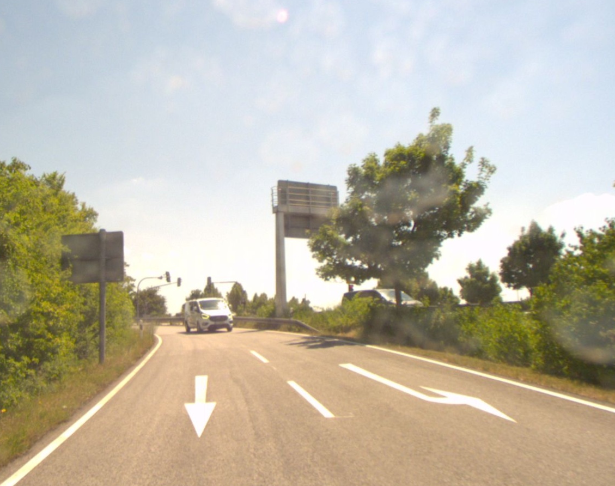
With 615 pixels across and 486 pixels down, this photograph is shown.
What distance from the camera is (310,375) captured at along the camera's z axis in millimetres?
10813

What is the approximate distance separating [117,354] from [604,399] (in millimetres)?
12498

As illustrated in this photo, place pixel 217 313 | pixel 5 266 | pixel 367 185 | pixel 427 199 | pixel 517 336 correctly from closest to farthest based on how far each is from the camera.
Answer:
pixel 5 266, pixel 517 336, pixel 427 199, pixel 367 185, pixel 217 313

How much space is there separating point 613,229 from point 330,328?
11.6 meters

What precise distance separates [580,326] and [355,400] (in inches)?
166

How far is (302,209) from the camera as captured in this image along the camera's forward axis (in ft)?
101

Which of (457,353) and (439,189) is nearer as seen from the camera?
(457,353)

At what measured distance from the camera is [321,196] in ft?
108

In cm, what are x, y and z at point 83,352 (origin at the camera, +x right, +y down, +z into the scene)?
(-721, 347, 1453)

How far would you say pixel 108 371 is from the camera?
1189 centimetres

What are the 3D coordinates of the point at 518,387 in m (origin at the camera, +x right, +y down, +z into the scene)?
(3.46, 2.53, 9.39)

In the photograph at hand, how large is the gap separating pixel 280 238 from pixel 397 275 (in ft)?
38.1

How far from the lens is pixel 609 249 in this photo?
10.2m

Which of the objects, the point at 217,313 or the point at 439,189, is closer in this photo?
the point at 439,189

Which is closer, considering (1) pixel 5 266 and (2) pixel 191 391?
(1) pixel 5 266

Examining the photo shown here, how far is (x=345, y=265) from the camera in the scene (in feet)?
66.4

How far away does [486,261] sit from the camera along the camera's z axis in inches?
2562

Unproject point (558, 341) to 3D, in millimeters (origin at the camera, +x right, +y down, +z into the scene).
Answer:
(4959, 2118, 11644)

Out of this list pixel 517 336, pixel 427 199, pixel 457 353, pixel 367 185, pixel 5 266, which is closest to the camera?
pixel 5 266

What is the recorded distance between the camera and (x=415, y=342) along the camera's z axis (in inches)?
667

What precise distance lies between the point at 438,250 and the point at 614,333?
799cm

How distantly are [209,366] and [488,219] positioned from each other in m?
11.3

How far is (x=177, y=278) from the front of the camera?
73.1 metres
